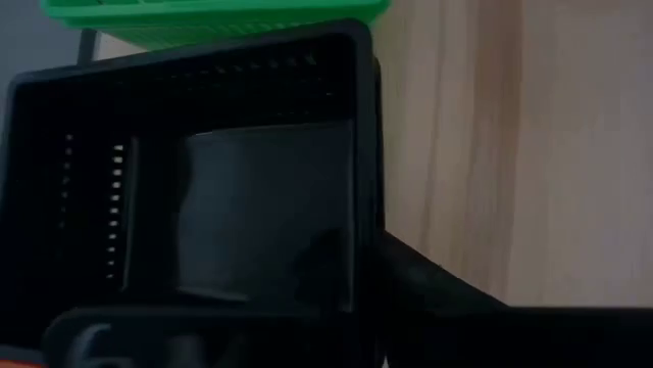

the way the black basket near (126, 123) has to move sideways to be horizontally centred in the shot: right.
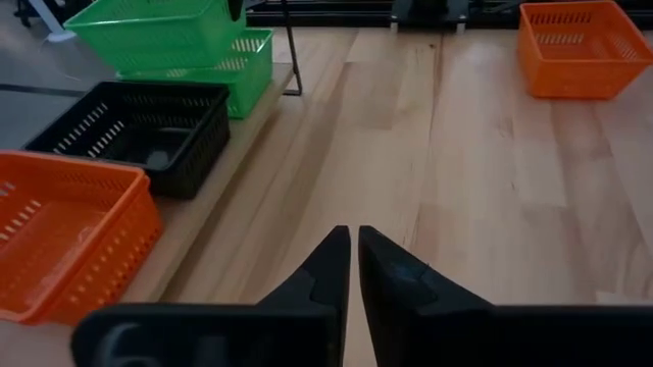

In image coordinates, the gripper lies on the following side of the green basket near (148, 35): right.
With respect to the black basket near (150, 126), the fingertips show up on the right side of the frame.
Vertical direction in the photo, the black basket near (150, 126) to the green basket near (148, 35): up.
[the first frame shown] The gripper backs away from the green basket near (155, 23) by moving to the right.
